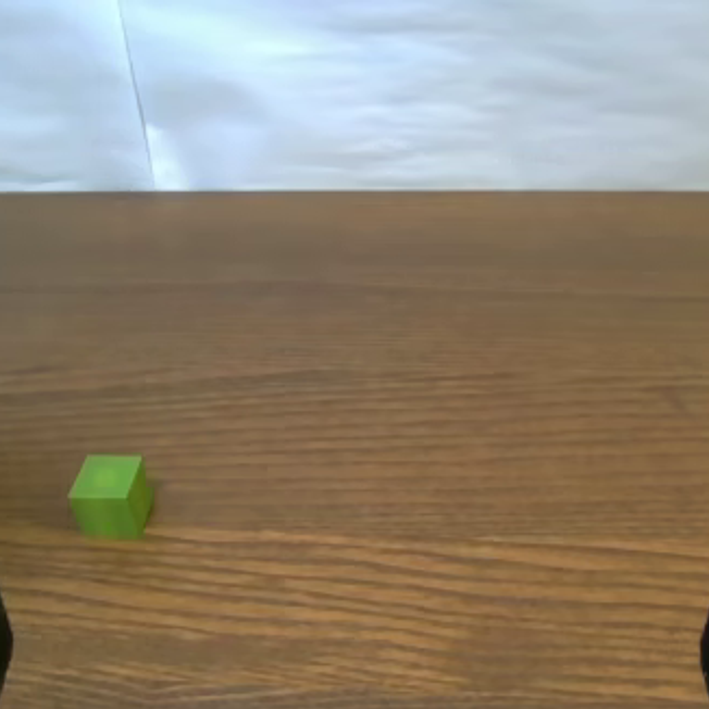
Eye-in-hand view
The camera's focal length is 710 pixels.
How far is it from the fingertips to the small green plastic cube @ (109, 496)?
It measures 9.5 in.
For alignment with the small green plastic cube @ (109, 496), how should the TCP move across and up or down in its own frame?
It's 4.3 in to the left and 4.5 in down in the gripper's frame.
